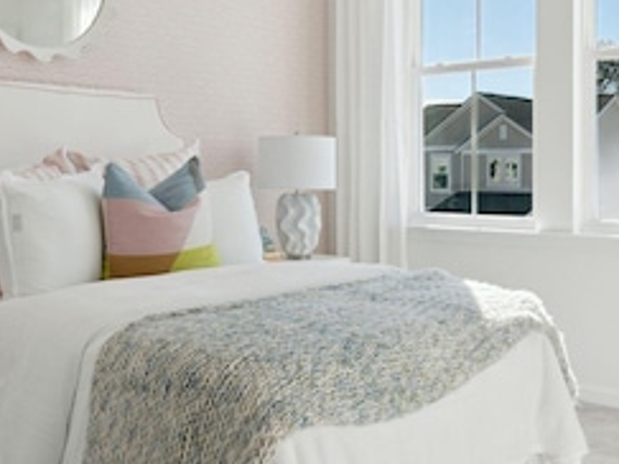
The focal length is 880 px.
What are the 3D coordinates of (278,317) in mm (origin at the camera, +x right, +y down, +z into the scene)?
(-77, 215, 2304)

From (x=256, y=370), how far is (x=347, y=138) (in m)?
3.09

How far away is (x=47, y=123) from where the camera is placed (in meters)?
3.64

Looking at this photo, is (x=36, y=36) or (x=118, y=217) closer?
(x=118, y=217)

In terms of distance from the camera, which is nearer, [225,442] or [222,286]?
[225,442]

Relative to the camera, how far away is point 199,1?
4.30 m

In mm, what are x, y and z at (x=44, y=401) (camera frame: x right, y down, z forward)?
(-660, 417, 2268)

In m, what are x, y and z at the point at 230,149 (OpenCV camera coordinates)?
(-0.41, -0.44, 4.54)

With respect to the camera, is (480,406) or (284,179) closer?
(480,406)

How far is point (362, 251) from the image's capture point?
476 centimetres

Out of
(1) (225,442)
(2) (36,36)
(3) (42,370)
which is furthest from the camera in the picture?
(2) (36,36)

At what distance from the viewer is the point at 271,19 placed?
4680mm

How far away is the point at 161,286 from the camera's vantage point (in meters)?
2.65

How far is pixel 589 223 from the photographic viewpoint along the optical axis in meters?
4.08

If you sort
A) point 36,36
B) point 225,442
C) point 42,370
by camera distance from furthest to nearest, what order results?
1. point 36,36
2. point 42,370
3. point 225,442

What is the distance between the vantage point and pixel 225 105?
14.7 ft

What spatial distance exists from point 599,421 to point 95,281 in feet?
7.14

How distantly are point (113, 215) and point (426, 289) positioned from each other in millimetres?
1075

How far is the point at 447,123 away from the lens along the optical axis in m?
4.68

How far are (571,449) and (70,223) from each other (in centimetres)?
174

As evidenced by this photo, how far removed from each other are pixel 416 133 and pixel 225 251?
173cm

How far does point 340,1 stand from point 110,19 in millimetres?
1439

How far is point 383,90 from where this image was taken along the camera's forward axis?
466cm
